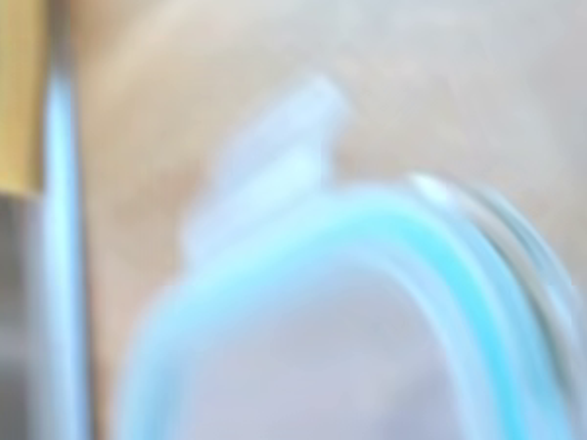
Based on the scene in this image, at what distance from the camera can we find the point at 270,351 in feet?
1.046

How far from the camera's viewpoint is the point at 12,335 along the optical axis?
462mm

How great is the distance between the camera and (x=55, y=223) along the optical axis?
42.9cm

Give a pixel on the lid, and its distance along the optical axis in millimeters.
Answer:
[341,423], 293 millimeters

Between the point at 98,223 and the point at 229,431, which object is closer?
the point at 229,431

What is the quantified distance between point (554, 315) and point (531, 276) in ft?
0.034

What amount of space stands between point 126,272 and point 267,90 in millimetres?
100

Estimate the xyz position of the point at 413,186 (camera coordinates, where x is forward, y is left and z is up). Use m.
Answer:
(0.272, -0.028, 0.008)

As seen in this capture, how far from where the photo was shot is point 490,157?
9.90 inches

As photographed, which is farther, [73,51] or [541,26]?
[73,51]

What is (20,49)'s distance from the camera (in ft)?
1.390

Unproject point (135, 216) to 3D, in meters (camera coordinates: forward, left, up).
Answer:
(0.388, 0.052, 0.001)

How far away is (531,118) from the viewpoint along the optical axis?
24.1 cm

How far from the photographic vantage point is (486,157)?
9.94 inches

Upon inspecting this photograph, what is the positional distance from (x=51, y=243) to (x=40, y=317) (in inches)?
1.13

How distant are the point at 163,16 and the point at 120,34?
0.099ft

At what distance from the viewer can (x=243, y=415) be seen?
1.084 ft

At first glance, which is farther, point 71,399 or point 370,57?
point 71,399
